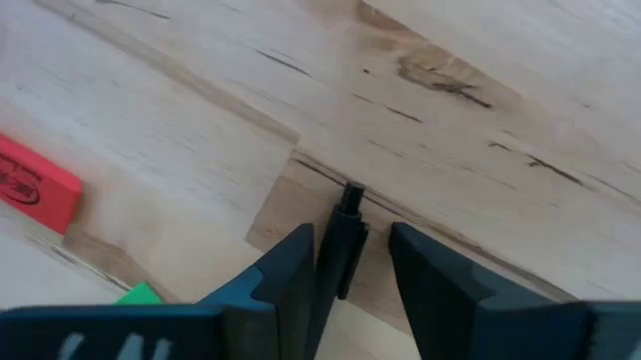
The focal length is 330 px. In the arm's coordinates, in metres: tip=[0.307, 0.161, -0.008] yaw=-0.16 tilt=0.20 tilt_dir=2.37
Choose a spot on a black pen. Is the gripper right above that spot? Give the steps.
Black pen: pixel (345, 240)
Spot straight below the gripper: (358, 236)
Gap right in the image ≈ -0.004 m
Gap up in the image ≈ 0.000 m
Image right, in the arm's axes = (cos(yaw), sin(yaw)) = (cos(-0.16), sin(-0.16)) = (0.987, -0.159)
Image up, in the arm's axes = (-sin(yaw), cos(yaw)) = (0.159, 0.987)
Move = gap right × image right + gap up × image up = -0.004 × (0.987, -0.159) + 0.000 × (0.159, 0.987) = (-0.004, 0.001) m
New position = tip + move = (0.307, 0.161) + (-0.004, 0.001) = (0.303, 0.162) m
Distance to move = √((-0.004)² + 0.001²) = 0.004 m
Lined up (within 0.02 m)? 0.004 < 0.02, so yes
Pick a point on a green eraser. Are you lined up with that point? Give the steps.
Green eraser: pixel (140, 294)
Spot straight below the gripper: (358, 236)
Gap right in the image ≈ -0.083 m
Gap up in the image ≈ -0.029 m
Image right, in the arm's axes = (cos(yaw), sin(yaw)) = (cos(-0.16), sin(-0.16)) = (0.987, -0.159)
Image up, in the arm's axes = (-sin(yaw), cos(yaw)) = (0.159, 0.987)
Move = gap right × image right + gap up × image up = -0.083 × (0.987, -0.159) + (-0.029) × (0.159, 0.987) = (-0.087, -0.015) m
New position = tip + move = (0.307, 0.161) + (-0.087, -0.015) = (0.220, 0.146) m
Distance to move = √((-0.087)² + (-0.015)²) = 0.088 m
Lined up (within 0.02 m)? 0.088 ≥ 0.02, so no
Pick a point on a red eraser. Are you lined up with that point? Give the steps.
Red eraser: pixel (36, 187)
Spot straight below the gripper: (358, 236)
Gap right in the image ≈ -0.116 m
Gap up in the image ≈ 0.014 m
Image right, in the arm's axes = (cos(yaw), sin(yaw)) = (cos(-0.16), sin(-0.16)) = (0.987, -0.159)
Image up, in the arm's axes = (-sin(yaw), cos(yaw)) = (0.159, 0.987)
Move = gap right × image right + gap up × image up = -0.116 × (0.987, -0.159) + 0.014 × (0.159, 0.987) = (-0.112, 0.032) m
New position = tip + move = (0.307, 0.161) + (-0.112, 0.032) = (0.195, 0.193) m
Distance to move = √((-0.112)² + 0.032²) = 0.116 m
Lined up (within 0.02 m)? 0.116 ≥ 0.02, so no
